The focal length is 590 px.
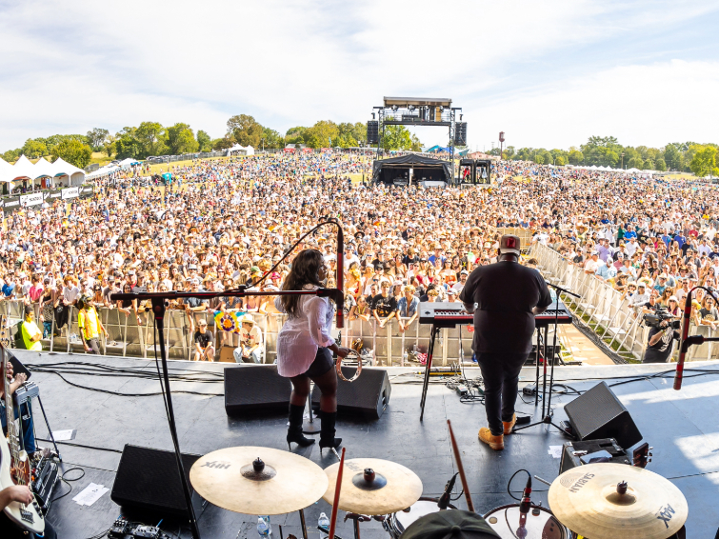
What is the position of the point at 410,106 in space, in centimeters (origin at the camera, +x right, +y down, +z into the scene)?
(253, -795, 2862)

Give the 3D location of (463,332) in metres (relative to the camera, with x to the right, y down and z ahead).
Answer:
(1.24, 0.75, 6.94)

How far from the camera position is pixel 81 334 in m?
7.93

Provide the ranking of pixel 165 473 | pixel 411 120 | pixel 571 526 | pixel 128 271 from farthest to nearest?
pixel 411 120 > pixel 128 271 > pixel 165 473 > pixel 571 526

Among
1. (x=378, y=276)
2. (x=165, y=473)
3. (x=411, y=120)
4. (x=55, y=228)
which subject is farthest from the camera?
(x=411, y=120)

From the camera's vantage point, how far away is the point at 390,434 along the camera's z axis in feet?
13.5

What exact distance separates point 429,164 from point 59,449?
26.3 m

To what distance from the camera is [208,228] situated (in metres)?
16.9

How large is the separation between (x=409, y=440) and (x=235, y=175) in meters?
38.2

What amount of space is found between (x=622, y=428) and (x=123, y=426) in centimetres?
346

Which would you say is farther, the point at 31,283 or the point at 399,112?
the point at 399,112

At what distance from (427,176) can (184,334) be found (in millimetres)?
24282

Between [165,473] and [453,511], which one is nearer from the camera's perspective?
[453,511]

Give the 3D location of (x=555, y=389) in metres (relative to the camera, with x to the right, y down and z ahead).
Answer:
(1.67, 1.02, 4.93)

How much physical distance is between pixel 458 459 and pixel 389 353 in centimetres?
484

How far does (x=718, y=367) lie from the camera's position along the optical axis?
5.41 metres

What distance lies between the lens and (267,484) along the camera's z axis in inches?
91.1

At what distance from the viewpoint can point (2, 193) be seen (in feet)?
98.3

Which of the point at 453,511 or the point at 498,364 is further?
the point at 498,364

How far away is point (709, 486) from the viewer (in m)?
3.44

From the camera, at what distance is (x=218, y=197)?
2544cm

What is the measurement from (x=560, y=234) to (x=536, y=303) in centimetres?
1301

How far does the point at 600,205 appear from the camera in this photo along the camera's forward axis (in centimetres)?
2270
